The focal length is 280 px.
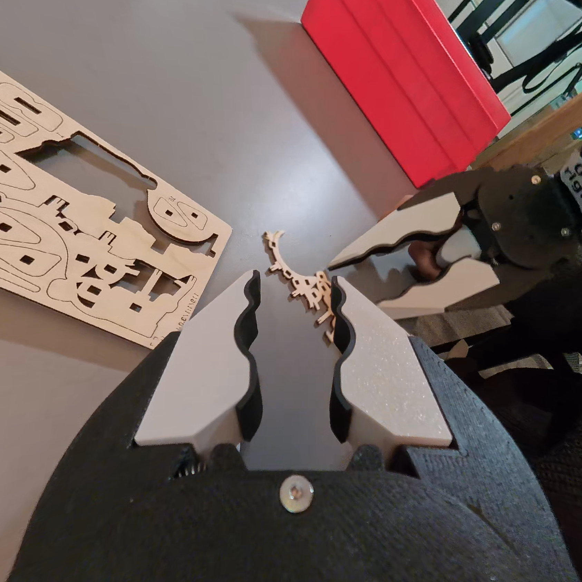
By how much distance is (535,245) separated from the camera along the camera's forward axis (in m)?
0.178

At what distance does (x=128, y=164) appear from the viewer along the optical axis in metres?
0.162

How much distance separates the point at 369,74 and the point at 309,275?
1.009ft

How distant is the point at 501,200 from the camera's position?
186mm

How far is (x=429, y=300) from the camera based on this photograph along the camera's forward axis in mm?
185

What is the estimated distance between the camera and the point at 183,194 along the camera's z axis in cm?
17.3

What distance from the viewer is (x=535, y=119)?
310.4 cm

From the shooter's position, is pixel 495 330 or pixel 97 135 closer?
pixel 97 135

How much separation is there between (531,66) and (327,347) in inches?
85.76

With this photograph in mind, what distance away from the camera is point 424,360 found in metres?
0.081

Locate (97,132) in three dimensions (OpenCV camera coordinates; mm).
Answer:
(-103, -85, 159)

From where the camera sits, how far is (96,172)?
0.492ft

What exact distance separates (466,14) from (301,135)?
18.997 ft

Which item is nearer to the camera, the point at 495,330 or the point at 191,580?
the point at 191,580

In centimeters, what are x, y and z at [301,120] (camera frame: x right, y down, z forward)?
(1.2, -16.7, 28.5)

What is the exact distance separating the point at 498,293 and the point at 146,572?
0.216 metres

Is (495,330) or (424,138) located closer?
(424,138)

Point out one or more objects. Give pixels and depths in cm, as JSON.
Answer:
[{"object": "laser-cut wooden sheet", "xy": [77, 224], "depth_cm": 12.6}, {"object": "grey table", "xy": [184, 62], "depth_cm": 22.3}, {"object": "red box", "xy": [400, 73], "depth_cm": 33.2}]
